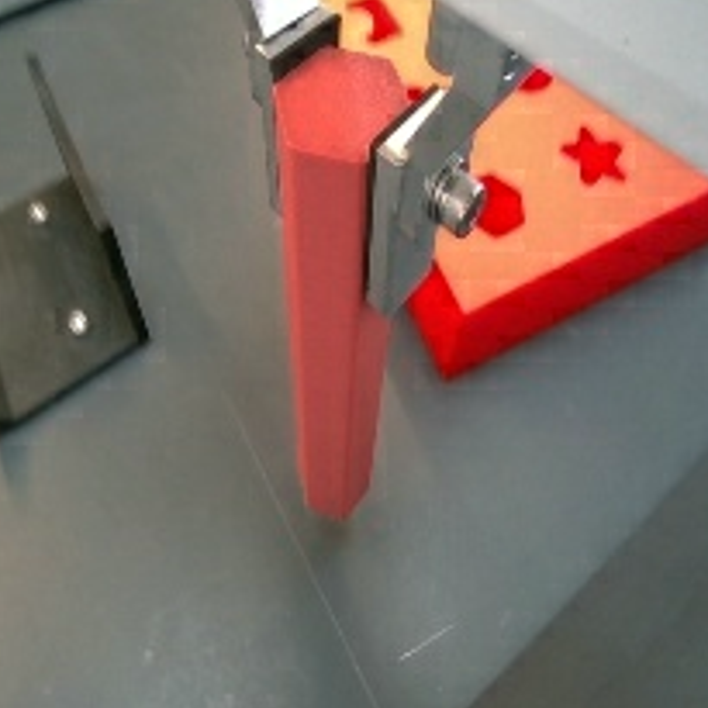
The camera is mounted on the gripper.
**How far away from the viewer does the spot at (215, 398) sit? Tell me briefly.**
Approximately 294 mm.

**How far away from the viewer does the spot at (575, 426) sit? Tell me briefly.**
Approximately 301 mm.

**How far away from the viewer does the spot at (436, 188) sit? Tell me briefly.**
Approximately 115 mm.

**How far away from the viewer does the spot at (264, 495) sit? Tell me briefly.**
Approximately 274 mm.

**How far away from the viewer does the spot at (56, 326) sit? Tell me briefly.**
Approximately 299 mm.

